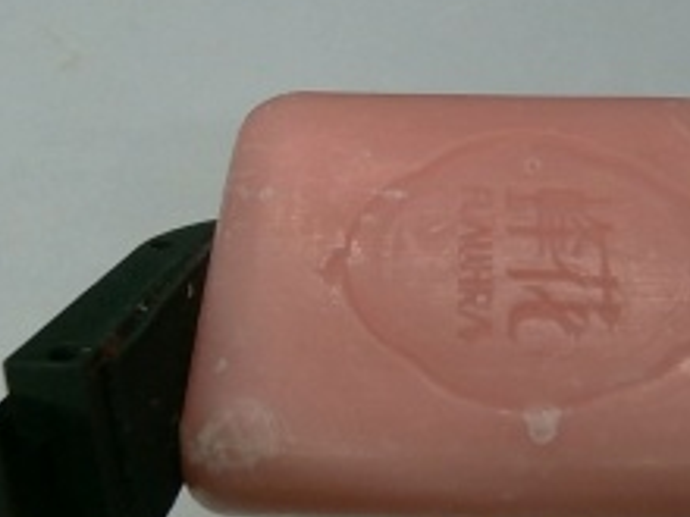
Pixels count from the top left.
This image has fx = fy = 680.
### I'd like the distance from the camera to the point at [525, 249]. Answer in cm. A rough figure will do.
Depth: 7 centimeters.

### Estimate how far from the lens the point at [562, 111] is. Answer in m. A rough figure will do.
It's 0.08 meters away.

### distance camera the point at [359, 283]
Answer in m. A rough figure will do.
It's 0.08 meters away.

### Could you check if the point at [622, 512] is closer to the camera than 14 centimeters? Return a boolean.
true

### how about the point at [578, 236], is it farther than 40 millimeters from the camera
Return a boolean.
true

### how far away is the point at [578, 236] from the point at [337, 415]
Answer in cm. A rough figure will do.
roughly 3 centimeters

